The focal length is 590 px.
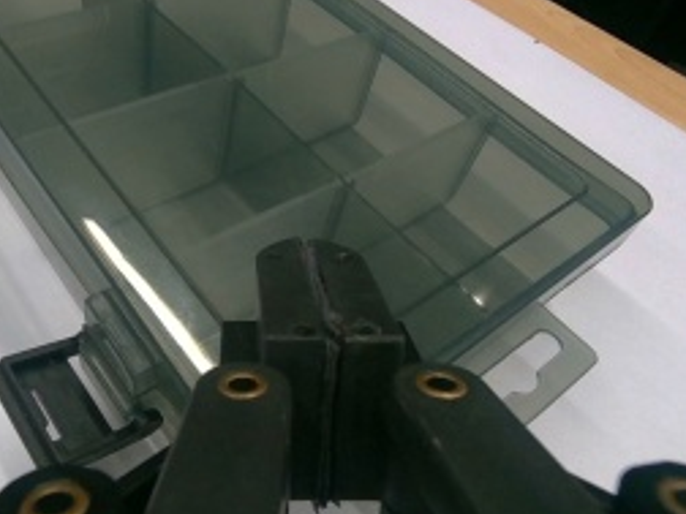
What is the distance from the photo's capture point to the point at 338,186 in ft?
0.467

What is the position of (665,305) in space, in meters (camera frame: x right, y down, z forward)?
(0.106, 0.016, 0.216)

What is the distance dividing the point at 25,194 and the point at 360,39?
119mm

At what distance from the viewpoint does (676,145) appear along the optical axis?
28.2 cm

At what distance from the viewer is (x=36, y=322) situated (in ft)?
0.487

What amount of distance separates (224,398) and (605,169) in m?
0.147

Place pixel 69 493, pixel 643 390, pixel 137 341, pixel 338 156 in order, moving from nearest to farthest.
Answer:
pixel 69 493 → pixel 137 341 → pixel 643 390 → pixel 338 156

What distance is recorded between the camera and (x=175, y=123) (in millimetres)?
163

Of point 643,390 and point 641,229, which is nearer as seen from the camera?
point 643,390

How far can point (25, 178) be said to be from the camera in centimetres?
12.8

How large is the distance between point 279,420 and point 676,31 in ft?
6.129

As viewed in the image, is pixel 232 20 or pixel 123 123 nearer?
pixel 123 123

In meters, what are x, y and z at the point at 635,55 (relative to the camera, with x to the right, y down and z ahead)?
(0.171, -0.120, 0.381)

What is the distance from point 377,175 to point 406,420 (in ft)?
0.330

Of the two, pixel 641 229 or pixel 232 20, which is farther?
pixel 641 229

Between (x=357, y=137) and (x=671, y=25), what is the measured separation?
154.8 cm

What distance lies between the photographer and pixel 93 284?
0.117 metres

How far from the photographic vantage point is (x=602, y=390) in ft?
0.609

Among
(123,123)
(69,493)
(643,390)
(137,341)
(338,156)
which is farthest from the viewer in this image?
(338,156)

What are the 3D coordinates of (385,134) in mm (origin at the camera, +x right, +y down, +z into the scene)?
(15, -45, 223)

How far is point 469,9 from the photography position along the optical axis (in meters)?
0.326

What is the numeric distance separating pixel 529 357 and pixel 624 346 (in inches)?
1.41

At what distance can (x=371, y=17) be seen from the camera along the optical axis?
0.207m
